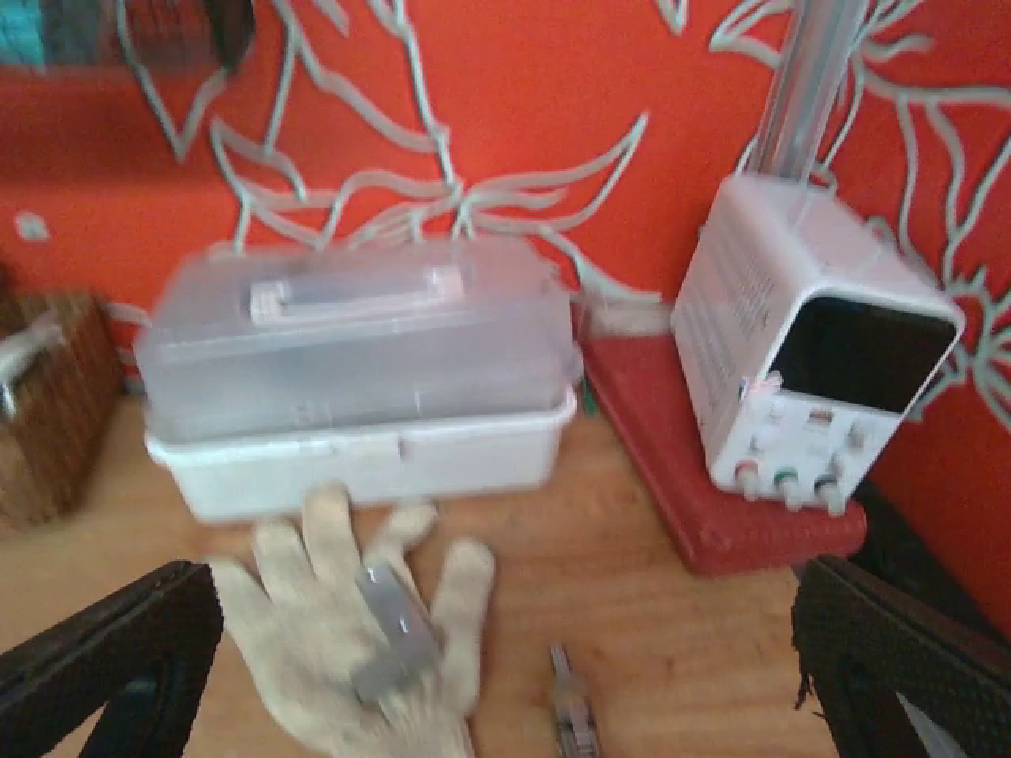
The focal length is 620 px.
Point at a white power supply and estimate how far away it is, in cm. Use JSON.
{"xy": [812, 338], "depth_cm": 32.1}
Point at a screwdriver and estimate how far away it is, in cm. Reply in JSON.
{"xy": [574, 717], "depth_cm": 29.6}
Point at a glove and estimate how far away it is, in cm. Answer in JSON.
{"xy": [304, 627], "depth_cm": 34.2}
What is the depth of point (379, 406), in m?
0.37
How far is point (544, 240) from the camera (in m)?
0.53
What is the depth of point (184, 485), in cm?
37.8
